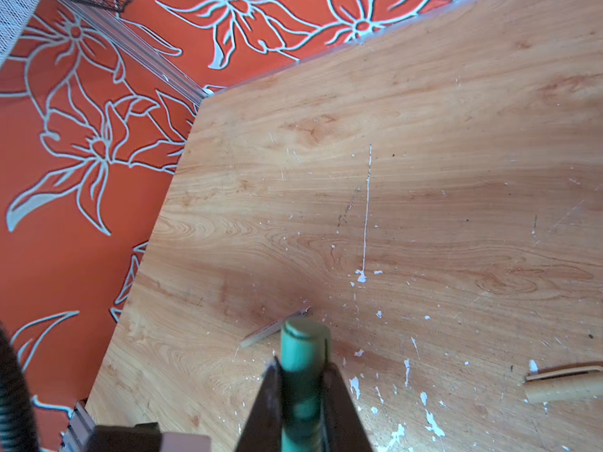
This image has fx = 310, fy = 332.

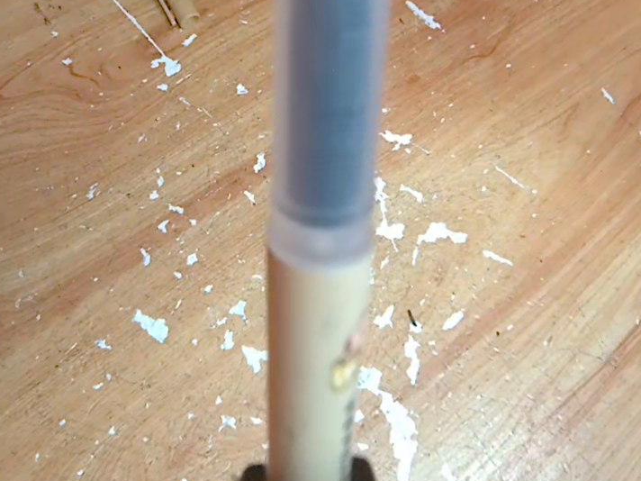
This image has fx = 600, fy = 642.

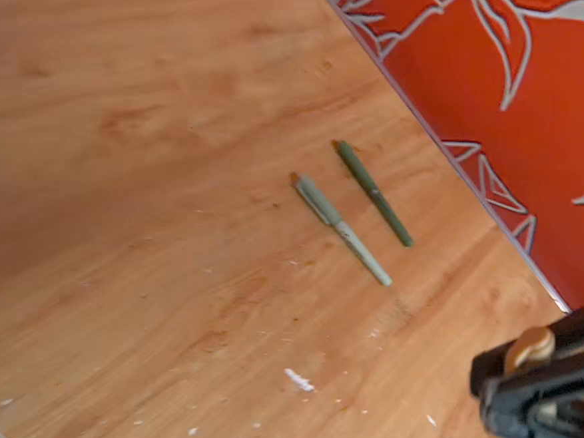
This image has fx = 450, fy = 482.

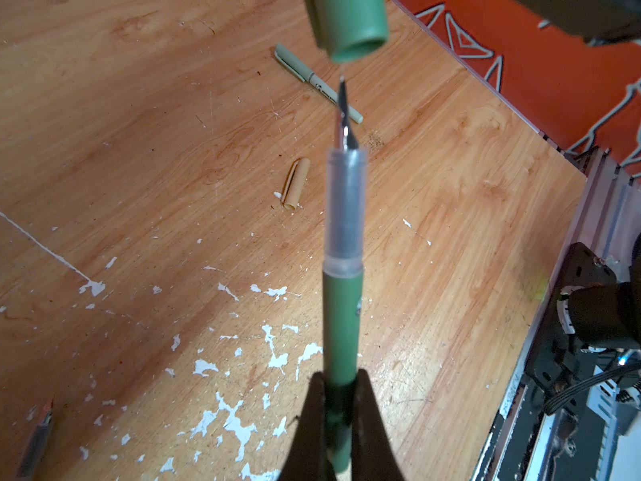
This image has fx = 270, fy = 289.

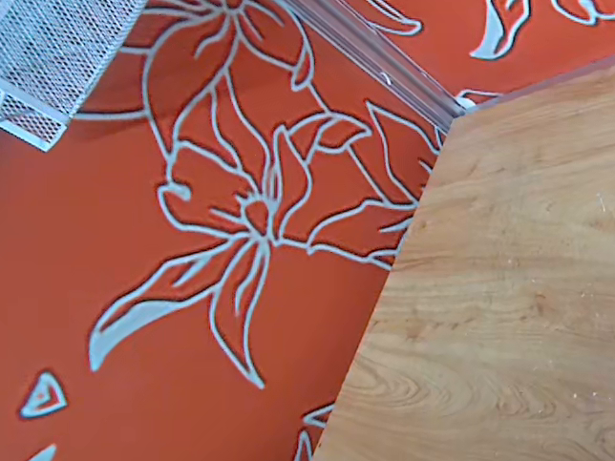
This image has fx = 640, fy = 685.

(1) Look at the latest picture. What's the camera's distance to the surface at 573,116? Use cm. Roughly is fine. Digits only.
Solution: 60
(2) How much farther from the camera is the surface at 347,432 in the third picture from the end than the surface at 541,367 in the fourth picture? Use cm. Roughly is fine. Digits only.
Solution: 8
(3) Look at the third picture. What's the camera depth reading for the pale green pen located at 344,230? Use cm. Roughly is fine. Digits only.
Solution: 46
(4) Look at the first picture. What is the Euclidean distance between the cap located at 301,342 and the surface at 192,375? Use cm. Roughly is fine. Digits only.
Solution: 48
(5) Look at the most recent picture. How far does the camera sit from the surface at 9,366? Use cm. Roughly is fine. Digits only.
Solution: 69
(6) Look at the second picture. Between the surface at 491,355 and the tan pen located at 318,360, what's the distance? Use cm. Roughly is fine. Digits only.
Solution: 31
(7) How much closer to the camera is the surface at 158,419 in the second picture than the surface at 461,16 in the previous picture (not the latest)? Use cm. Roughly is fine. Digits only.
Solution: 14
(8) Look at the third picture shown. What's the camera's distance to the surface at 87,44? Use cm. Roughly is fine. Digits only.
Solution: 46
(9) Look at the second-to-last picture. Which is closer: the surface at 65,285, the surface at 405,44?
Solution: surface at 65,285
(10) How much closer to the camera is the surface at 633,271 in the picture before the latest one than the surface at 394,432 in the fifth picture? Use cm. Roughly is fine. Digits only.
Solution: 38
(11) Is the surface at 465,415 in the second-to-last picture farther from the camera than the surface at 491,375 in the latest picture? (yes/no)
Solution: no
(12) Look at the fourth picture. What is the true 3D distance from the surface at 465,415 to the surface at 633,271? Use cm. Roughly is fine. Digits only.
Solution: 21
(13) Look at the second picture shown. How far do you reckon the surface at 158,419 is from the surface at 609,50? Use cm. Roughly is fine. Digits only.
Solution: 38
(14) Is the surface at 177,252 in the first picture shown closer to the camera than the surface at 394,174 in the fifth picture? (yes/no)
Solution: yes
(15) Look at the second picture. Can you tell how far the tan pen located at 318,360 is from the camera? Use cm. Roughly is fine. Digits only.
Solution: 7
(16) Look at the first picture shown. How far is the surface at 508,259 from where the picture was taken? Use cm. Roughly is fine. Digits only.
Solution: 28
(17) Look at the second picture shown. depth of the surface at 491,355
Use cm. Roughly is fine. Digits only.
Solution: 36
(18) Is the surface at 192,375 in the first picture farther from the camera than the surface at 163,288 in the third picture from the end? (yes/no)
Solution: yes
